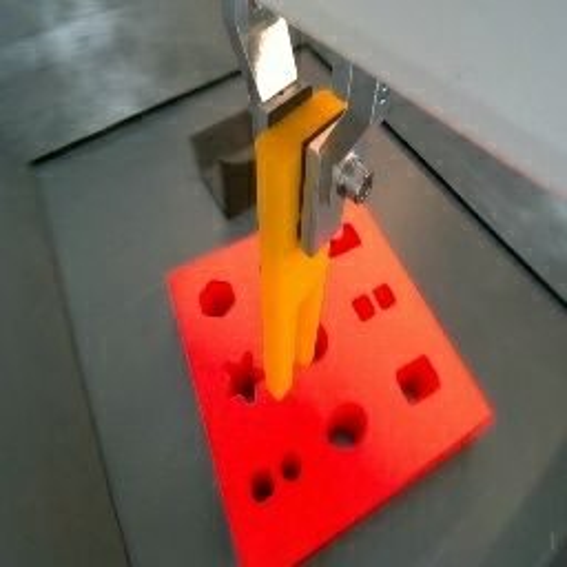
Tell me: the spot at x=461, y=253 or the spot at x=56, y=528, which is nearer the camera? The spot at x=56, y=528.
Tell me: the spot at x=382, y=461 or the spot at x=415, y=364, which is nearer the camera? The spot at x=382, y=461.
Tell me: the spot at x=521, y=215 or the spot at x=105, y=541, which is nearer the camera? The spot at x=105, y=541.
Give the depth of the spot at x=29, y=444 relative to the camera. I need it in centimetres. About 28 centimetres.
